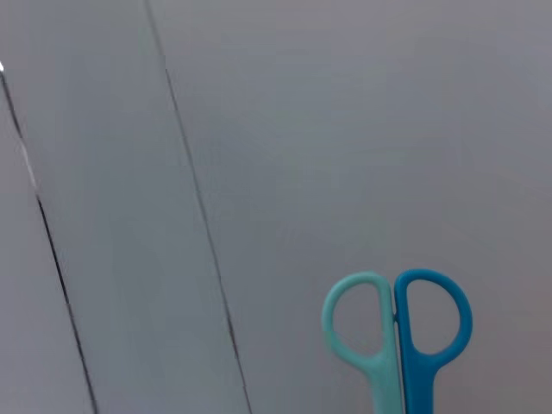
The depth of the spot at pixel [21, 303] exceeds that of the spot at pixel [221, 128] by 25.5cm.
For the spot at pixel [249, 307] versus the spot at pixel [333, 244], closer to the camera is the spot at pixel [333, 244].
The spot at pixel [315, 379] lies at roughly 55.8cm from the camera.
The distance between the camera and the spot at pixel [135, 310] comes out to 74.4cm.
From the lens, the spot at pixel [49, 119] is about 75.5cm away.
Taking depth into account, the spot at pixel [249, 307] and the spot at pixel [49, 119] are 41.3cm apart.
